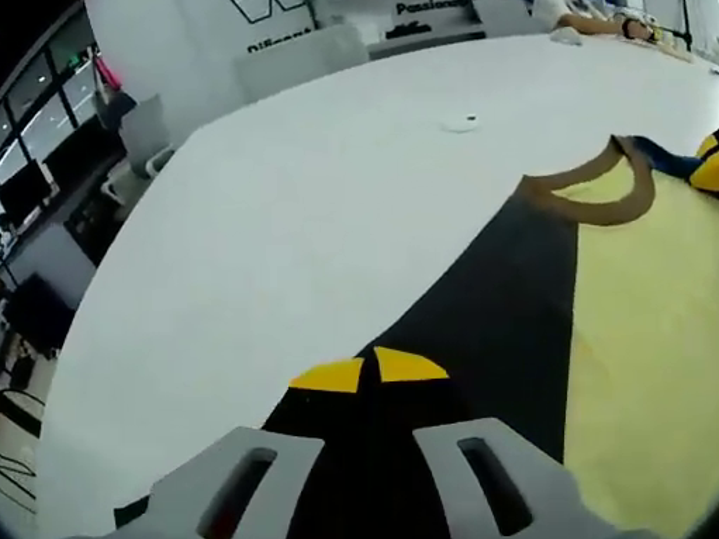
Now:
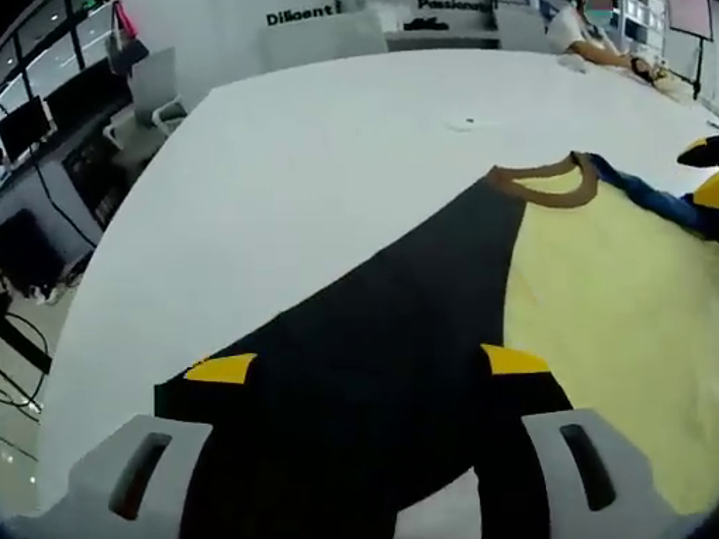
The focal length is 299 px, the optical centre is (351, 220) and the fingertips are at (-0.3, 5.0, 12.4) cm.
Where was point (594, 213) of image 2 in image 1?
[659, 220]
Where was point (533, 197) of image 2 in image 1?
[583, 213]
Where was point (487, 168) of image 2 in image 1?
[516, 180]
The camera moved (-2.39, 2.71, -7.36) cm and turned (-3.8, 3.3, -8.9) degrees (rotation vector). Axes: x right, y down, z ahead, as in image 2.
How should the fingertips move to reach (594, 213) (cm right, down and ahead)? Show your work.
In image 1: (659, 220)
Lens distortion: too large to triangulate
Depth by eye ≈ 20.3 cm
Right of the camera ≈ 21.8 cm
Down from the camera ≈ -0.6 cm
From the fingertips = (right, down, depth) − fingertips = (21.8, -0.6, 20.3) − (-0.3, 5.0, 12.4) = (22.1, -5.6, 7.9) cm
Between the fingers? no
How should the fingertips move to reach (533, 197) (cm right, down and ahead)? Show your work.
In image 1: (583, 213)
Lens distortion: too large to triangulate
Depth by eye ≈ 22.7 cm
Right of the camera ≈ 16.0 cm
Down from the camera ≈ -2.0 cm
From the fingertips = (right, down, depth) − fingertips = (16.0, -2.0, 22.7) − (-0.3, 5.0, 12.4) = (16.3, -7.0, 10.3) cm
Between the fingers? no
